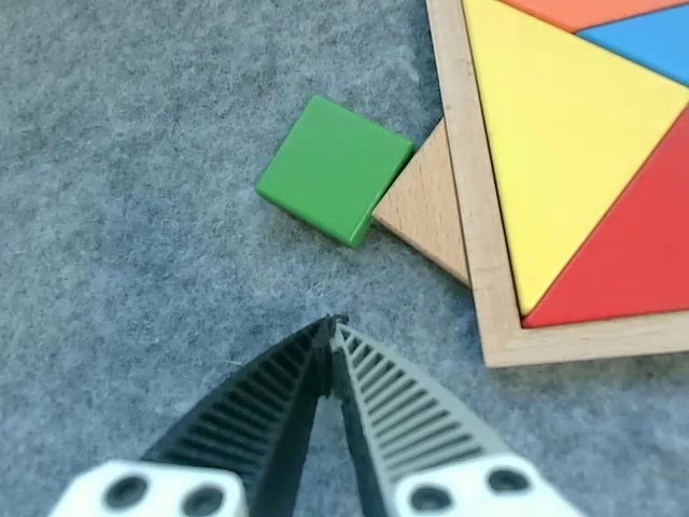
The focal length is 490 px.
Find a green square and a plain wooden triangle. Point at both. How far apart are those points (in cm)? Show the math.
Green square: pixel (335, 168), depth ≈ 14.5 cm
Plain wooden triangle: pixel (430, 206), depth ≈ 13.8 cm
Offset in the image plane ≈ 3.0 cm
Depth offset = 14.5 − 13.8 = 0.7 cm
Distance = √(offset in the image plane² + depth offset²) = √(3.0² + 0.7²) = 3.1 cm
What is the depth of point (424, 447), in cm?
8.5
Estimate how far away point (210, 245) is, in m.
0.164
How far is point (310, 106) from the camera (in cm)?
15.0
